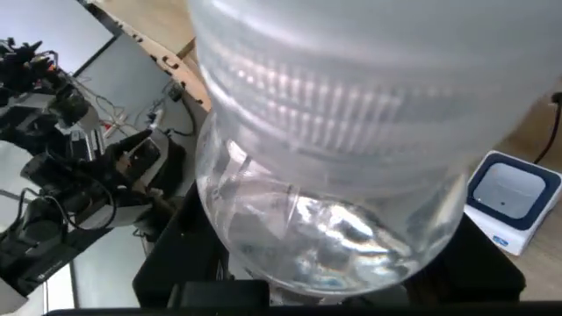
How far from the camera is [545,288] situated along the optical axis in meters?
0.371

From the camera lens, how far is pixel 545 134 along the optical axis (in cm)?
47.2

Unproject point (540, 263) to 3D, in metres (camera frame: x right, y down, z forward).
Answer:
(0.354, 0.145, 0.386)

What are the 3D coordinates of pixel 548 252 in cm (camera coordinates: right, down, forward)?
(36.8, 13.1, 38.9)

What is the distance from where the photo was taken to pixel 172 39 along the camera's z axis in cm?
67.9

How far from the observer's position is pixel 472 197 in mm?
412

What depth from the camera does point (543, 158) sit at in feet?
1.484

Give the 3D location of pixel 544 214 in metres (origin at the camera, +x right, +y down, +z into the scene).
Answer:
(0.346, 0.075, 0.370)

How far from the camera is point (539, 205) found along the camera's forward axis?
0.366 m

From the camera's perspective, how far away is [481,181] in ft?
1.361

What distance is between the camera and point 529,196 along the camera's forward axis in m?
0.378

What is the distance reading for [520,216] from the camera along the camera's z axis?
0.372m
